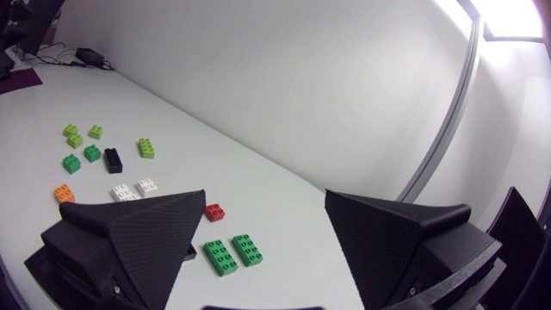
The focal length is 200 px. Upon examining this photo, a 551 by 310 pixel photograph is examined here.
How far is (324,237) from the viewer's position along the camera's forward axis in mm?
504

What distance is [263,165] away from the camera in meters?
0.75

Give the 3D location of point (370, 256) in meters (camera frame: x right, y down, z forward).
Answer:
(0.043, 0.047, 0.065)

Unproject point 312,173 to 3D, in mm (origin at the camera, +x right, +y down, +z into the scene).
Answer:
(196, 127, 856)

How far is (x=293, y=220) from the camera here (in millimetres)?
511

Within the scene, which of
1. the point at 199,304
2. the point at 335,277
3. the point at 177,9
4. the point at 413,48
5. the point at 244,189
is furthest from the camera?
the point at 177,9

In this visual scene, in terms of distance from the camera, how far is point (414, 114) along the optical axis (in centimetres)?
71.5

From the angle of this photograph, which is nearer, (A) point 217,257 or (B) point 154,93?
(A) point 217,257

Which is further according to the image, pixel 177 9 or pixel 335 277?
pixel 177 9

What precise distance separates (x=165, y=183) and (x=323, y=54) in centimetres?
70.8

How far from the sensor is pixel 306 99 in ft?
2.51

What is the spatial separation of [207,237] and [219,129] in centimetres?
58.2

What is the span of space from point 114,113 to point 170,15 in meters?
0.57

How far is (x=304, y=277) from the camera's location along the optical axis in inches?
13.17

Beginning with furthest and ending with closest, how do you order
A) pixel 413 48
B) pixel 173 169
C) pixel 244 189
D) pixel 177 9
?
1. pixel 177 9
2. pixel 413 48
3. pixel 244 189
4. pixel 173 169

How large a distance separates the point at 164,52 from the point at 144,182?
28.45 inches

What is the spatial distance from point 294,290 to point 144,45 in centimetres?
114.3

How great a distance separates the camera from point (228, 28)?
0.71 m

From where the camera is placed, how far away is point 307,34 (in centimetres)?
68.6

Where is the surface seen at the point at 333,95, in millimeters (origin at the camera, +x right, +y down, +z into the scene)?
(265, -203, 747)

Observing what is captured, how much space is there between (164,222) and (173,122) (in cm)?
69.3

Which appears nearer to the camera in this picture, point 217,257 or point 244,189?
point 217,257

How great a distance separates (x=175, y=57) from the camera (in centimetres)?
76.8
